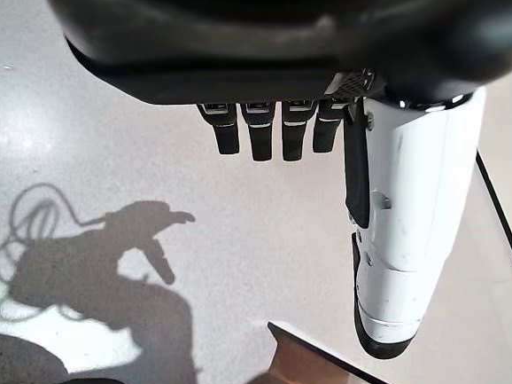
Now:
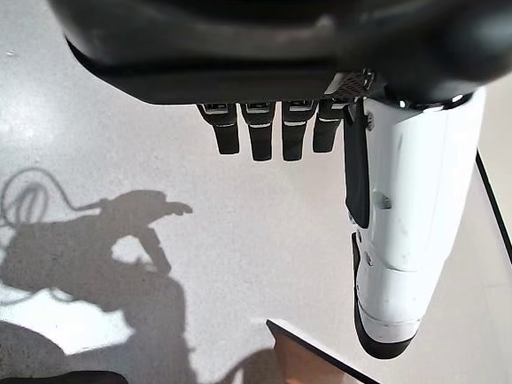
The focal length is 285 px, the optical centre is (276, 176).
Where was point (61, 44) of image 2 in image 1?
[58, 55]
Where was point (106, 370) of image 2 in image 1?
[107, 377]
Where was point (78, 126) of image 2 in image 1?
[75, 135]
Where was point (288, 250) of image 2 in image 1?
[287, 251]
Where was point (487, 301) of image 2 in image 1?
[492, 298]
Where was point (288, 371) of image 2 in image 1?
[291, 373]
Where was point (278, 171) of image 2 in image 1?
[278, 171]
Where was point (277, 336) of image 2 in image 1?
[279, 338]
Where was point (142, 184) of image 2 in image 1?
[139, 190]
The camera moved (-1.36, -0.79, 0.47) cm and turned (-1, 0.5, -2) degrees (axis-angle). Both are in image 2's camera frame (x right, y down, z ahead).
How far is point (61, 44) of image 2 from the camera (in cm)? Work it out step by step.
Match in image 1: (58, 55)
Lens distortion: small
Without the rotation = (58, 55) rotated by (1, -0.5, 2) degrees = (57, 41)
Disparity in x = 57 - 61 = -4 px, too small to triangulate
Depth ≈ 58.8 cm
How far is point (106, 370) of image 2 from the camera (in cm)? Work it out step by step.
Match in image 1: (107, 377)
Lens distortion: small
Without the rotation = (107, 377) rotated by (1, -0.5, 2) degrees = (99, 365)
Disparity in x = 99 - 106 = -7 px, too small to triangulate
Depth ≈ 44.7 cm
